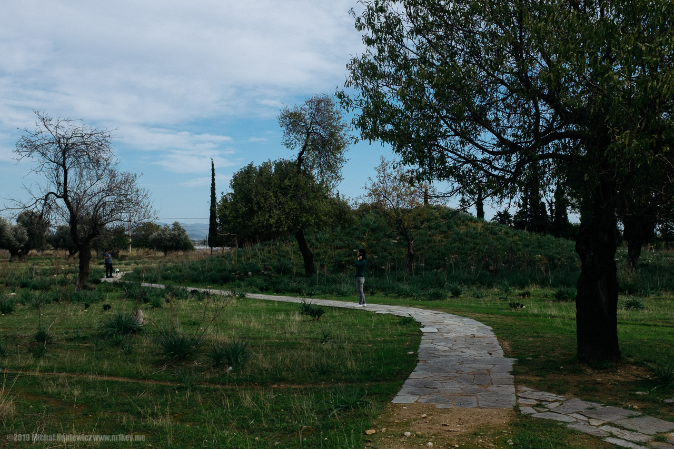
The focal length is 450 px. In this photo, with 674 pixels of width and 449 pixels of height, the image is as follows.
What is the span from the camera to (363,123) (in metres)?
7.99

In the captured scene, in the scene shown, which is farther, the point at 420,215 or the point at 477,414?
the point at 420,215

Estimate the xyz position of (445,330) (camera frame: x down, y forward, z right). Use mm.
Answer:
(2298, 9875, 2361)

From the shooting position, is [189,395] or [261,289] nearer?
[189,395]

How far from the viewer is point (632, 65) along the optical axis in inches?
199

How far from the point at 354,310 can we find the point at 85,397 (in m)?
8.53

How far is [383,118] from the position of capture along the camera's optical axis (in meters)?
7.71

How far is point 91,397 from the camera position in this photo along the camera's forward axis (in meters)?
5.52

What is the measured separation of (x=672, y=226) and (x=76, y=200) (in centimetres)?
2933

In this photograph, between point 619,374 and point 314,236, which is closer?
point 619,374

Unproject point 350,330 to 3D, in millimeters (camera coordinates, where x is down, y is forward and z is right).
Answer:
(2336, 10039, 308)

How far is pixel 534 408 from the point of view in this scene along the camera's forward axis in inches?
195

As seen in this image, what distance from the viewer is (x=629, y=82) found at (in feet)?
17.1

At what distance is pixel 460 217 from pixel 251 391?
31135 mm

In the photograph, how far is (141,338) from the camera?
340 inches

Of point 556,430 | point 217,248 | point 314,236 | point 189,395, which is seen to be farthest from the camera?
point 217,248

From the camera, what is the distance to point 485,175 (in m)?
7.41

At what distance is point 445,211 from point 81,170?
26.8 m

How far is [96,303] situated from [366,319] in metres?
8.69

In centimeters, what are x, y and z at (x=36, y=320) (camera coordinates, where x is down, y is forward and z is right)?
(230, 1088, -720)

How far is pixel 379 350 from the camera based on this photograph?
26.3 feet

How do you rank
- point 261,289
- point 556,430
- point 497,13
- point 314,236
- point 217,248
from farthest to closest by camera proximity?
point 217,248, point 314,236, point 261,289, point 497,13, point 556,430

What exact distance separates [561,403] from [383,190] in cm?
1882
